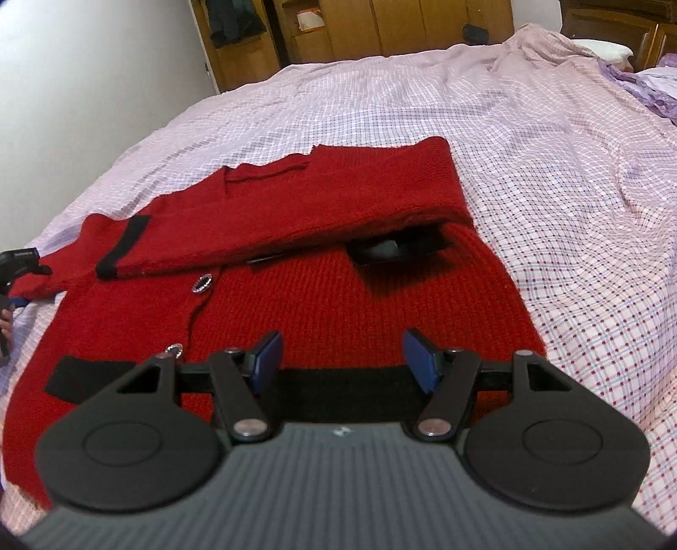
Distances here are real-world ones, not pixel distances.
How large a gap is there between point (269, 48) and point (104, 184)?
2717 mm

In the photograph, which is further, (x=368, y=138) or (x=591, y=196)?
(x=368, y=138)

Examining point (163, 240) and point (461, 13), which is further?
point (461, 13)

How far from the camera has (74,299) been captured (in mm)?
264

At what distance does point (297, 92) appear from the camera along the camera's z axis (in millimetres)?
815

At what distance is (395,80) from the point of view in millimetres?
651

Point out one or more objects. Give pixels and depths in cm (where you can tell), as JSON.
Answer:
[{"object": "red knit cardigan", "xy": [321, 296], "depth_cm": 20.8}, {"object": "lilac checked sheet", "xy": [550, 178], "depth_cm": 25.8}, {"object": "pillow", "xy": [605, 48]}]

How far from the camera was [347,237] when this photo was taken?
0.239m

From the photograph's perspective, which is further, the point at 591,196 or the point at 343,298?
the point at 591,196

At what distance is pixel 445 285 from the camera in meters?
0.184

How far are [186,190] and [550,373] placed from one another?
469 mm

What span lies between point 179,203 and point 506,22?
2954 millimetres

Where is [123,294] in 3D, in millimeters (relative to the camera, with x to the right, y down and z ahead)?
(-224, 31, 263)

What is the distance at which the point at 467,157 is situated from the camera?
32.2cm

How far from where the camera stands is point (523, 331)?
0.457ft

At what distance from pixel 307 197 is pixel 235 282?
0.104 metres

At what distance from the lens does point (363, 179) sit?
0.297m

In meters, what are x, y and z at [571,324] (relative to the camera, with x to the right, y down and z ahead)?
(0.124, 0.033, 0.137)
